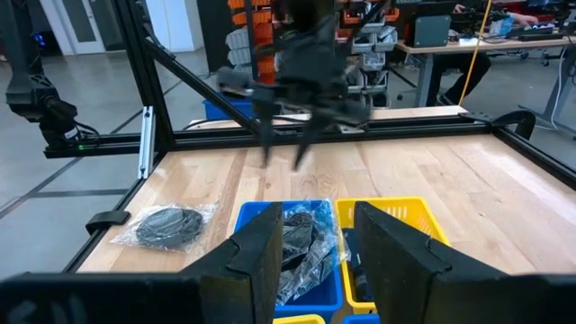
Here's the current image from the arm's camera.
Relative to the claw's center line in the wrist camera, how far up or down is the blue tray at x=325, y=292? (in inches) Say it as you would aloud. Seven inches down.
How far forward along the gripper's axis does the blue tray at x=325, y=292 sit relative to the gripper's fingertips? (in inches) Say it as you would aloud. Five inches.
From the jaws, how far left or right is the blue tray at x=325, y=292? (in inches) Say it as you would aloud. One inch to the right.
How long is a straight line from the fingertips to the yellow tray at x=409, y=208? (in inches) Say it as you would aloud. Twelve inches.
